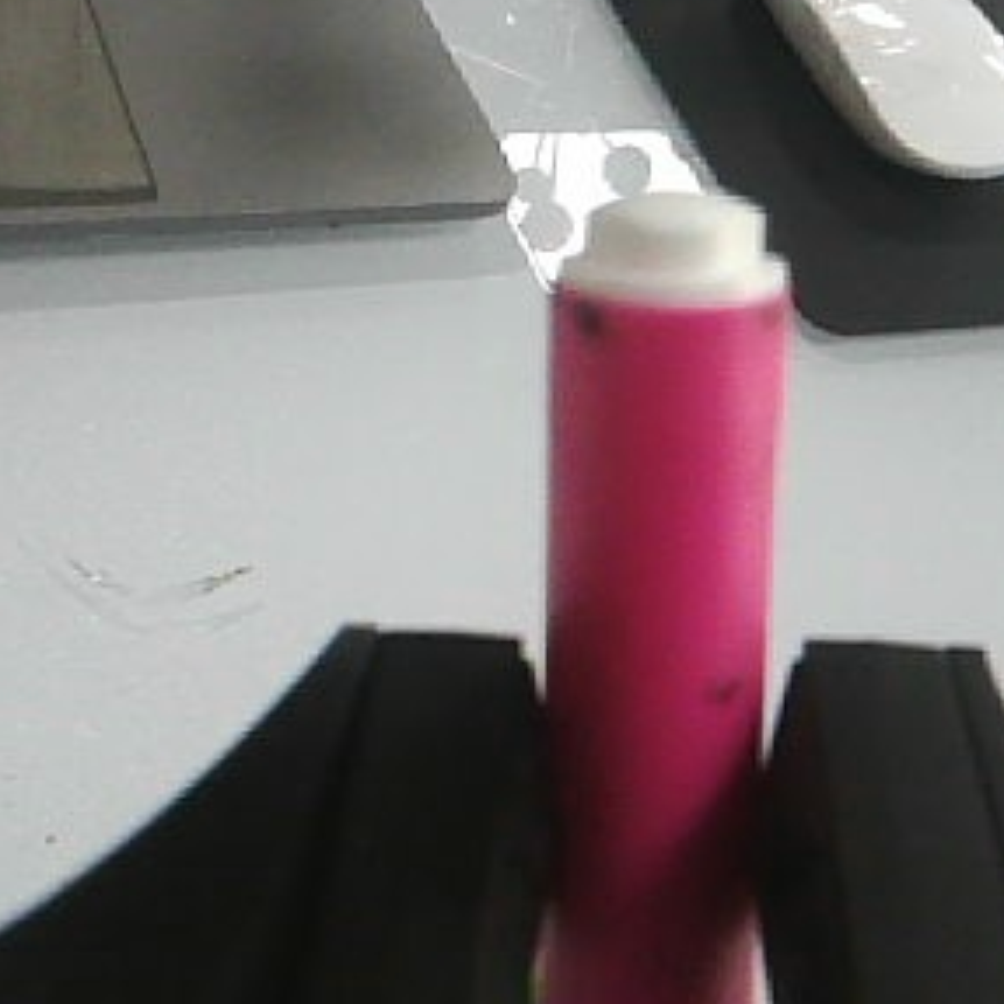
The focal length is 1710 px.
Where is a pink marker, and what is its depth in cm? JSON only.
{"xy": [673, 299], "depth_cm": 9.5}
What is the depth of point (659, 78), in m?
0.471
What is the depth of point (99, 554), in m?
0.307
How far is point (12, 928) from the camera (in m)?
0.079
